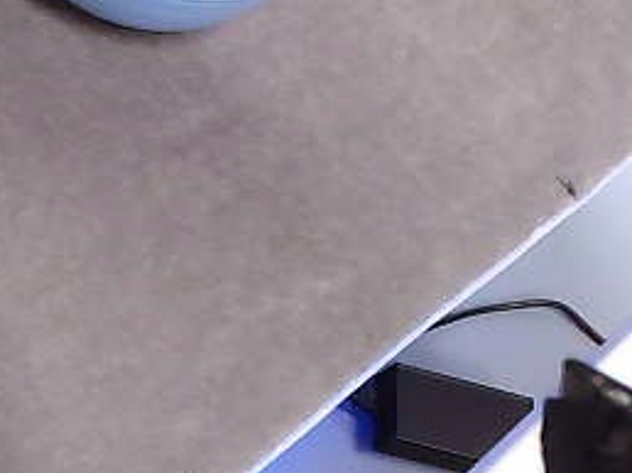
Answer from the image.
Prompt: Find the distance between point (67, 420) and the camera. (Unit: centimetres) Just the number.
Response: 35.0

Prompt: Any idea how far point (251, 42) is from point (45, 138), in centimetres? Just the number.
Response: 10.4

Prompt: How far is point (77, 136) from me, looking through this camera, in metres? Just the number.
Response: 0.397

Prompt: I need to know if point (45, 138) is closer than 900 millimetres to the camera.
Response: Yes.

